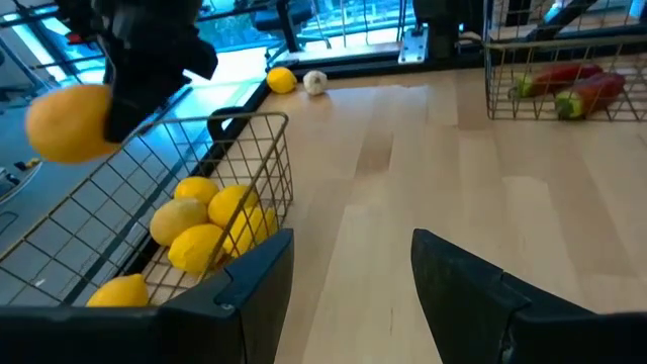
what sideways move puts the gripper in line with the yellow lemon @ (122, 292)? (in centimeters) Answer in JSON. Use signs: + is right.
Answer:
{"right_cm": -22.5}
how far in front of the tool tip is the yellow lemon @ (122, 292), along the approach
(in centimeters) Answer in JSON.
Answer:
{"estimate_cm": 18.5}
